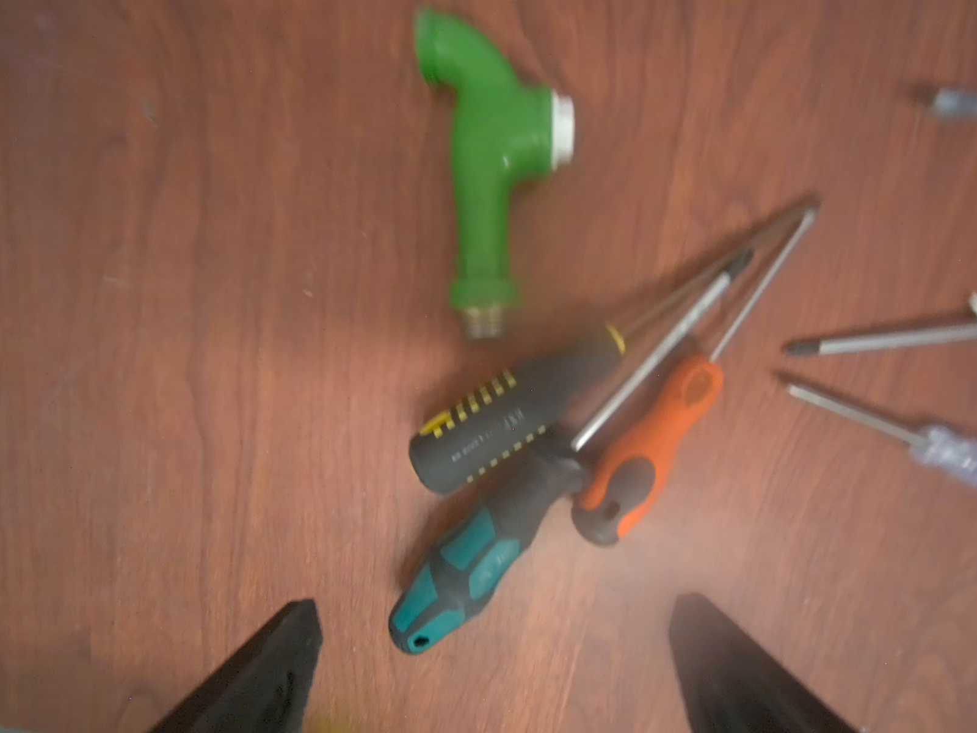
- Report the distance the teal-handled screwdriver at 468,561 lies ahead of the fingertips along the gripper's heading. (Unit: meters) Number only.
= 0.052
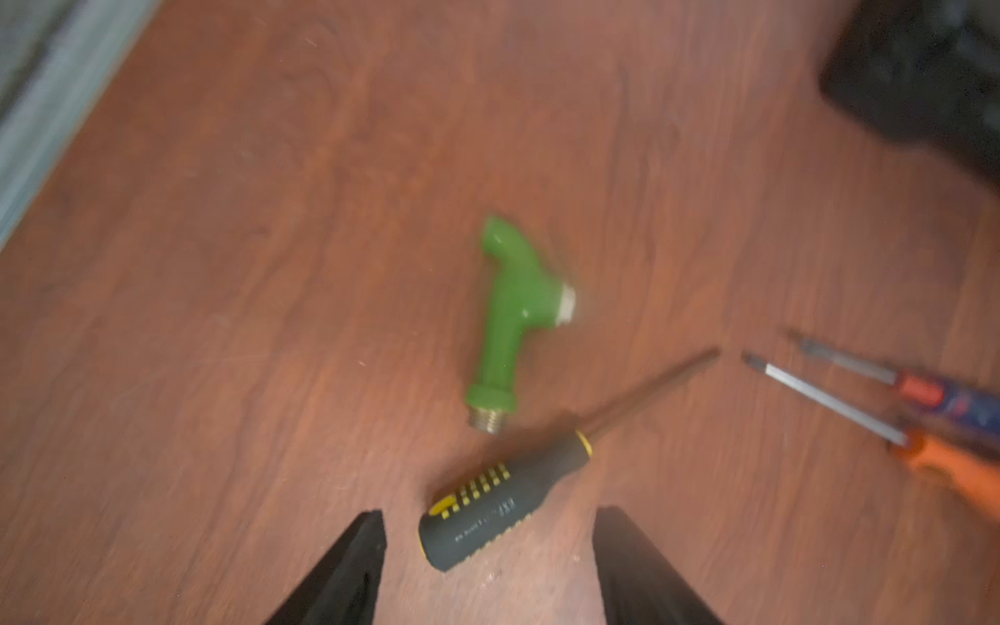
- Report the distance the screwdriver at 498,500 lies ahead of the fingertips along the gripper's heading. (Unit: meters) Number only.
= 0.051
